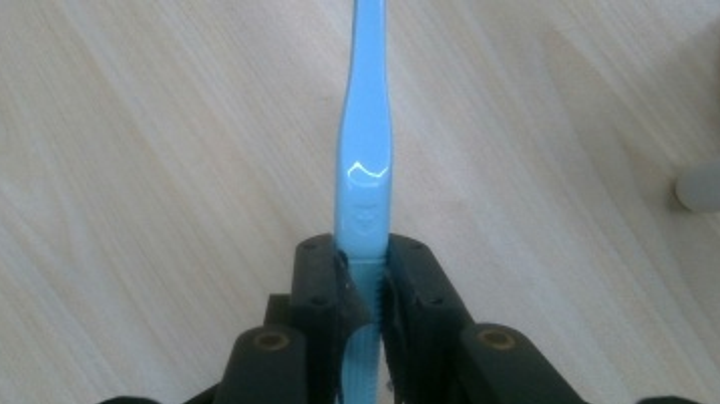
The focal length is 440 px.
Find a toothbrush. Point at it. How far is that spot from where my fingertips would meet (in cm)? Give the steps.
Where the fingertips would meet: at (353, 266), depth ~ 11.2 cm
Toothbrush: at (363, 197), depth ~ 9.2 cm
Ahead = object depth - fingertip depth = 9.2 - 11.2 = -2.0 cm
Right of the fingertips ~ 0.0 cm
Down from the fingertips ~ -1.6 cm
Total distance = sqrt(ahead**2 + right**2 + down**2) = sqrt((-2.0)**2 + 0.0**2 + (-1.6)**2) = 2.6 cm
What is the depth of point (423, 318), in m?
0.074
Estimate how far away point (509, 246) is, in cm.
16.1
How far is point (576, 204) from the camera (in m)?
0.161
